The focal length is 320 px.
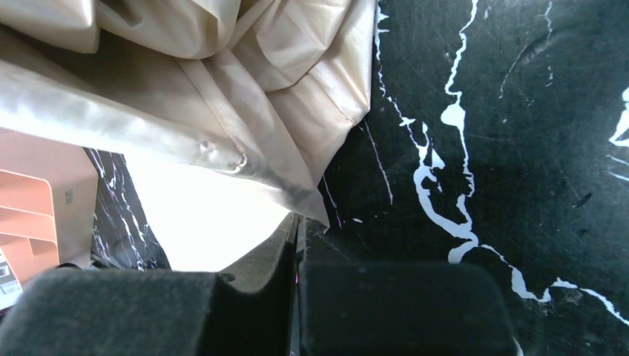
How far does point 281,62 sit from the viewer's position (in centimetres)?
11.4

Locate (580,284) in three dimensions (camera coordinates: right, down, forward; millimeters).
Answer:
(76, 29, 90)

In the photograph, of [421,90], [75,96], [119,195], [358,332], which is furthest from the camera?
[119,195]

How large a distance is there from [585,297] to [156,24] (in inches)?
5.80

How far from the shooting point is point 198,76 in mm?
109

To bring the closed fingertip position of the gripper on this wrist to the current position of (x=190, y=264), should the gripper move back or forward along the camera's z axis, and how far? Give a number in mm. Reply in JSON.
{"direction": "forward", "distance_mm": 102}

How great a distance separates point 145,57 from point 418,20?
0.09m

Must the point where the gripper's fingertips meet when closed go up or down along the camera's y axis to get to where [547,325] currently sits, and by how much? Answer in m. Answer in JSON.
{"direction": "down", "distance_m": 0.028}

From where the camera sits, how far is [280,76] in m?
0.12

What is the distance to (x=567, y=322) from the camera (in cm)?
9.6

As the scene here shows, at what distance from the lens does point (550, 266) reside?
94 millimetres

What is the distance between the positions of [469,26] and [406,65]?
0.02 meters

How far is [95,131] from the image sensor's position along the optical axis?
8.2 centimetres

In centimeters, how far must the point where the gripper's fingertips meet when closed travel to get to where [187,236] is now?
12.3

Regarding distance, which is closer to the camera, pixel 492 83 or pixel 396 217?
pixel 492 83

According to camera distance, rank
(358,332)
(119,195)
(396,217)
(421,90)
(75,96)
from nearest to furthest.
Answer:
(358,332), (75,96), (421,90), (396,217), (119,195)

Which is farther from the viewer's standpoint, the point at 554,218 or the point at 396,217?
the point at 396,217

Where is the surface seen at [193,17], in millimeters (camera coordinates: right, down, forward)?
(-38, -51, 99)

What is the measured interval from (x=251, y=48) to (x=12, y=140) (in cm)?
32.9

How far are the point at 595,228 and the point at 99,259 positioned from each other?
573 mm

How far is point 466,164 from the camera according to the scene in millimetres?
99

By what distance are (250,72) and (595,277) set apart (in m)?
0.13

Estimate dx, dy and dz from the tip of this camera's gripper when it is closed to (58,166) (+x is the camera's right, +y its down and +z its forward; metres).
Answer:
(-0.248, -0.032, 0.168)

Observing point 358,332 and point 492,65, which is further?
point 492,65

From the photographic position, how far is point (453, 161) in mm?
101

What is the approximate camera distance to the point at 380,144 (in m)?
0.12

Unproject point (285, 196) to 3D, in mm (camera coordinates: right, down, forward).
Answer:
(-11, 6, 123)
